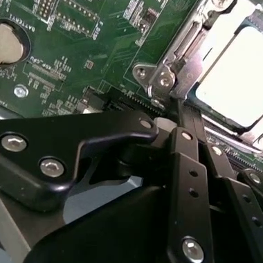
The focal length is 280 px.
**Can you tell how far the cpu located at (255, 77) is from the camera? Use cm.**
Approximately 13.1 cm

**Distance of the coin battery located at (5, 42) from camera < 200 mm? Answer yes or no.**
Yes

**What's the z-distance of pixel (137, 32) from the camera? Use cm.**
Approximately 13.7 cm

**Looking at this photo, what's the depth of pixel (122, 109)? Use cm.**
Approximately 15.3 cm

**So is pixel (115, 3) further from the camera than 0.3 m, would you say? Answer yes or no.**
No

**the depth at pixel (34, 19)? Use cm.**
Approximately 14.1 cm

